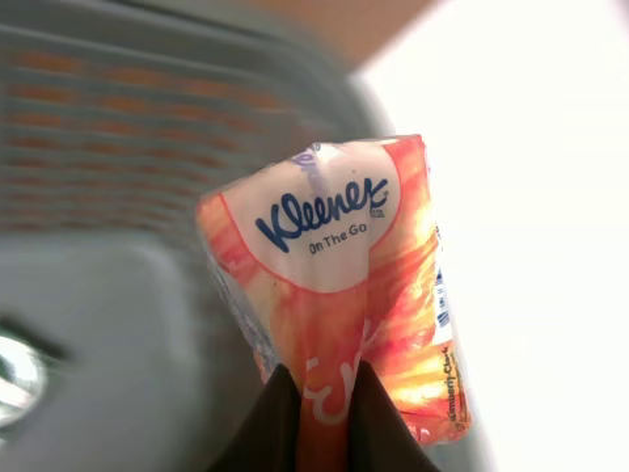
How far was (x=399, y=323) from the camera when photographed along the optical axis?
0.107 meters

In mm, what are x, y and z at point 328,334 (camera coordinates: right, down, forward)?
(3, 19, 83)

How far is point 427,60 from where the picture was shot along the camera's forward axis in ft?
1.466

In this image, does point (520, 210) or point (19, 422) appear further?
point (520, 210)

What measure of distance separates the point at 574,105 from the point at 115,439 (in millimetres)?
468

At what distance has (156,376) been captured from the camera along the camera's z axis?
34.7 centimetres

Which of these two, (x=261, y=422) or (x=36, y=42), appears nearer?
(x=261, y=422)

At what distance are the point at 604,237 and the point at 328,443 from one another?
1.266ft

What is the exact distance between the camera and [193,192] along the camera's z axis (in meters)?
0.325

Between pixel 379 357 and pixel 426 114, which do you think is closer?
pixel 379 357

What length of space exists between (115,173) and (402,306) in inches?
9.10

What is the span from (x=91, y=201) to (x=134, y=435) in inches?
7.12

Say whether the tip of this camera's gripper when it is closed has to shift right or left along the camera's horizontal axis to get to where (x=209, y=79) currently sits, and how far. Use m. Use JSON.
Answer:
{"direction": "left", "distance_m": 0.053}

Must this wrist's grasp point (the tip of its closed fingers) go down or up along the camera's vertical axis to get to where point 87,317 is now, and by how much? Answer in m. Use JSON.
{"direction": "down", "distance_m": 0.030}

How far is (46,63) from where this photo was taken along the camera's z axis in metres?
0.179

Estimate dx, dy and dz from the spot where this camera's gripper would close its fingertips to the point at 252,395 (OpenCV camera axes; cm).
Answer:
(-5.6, 11.0, 28.8)

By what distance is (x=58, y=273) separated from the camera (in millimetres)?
333

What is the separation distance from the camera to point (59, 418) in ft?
0.994

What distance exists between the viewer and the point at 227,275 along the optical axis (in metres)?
0.097

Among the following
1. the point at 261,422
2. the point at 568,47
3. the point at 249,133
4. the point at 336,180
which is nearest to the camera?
the point at 261,422

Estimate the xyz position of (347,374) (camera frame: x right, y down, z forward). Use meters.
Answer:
(0.006, 0.026, 0.081)

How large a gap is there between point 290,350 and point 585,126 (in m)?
0.393

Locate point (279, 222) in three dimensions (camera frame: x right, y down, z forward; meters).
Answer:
(-0.007, -0.003, 0.088)

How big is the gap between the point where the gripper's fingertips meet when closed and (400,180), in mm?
53

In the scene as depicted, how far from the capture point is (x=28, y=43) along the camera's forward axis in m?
0.168

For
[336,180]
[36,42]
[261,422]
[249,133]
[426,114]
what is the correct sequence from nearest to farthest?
[261,422] → [336,180] → [36,42] → [249,133] → [426,114]

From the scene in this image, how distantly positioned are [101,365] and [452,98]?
40.3 centimetres
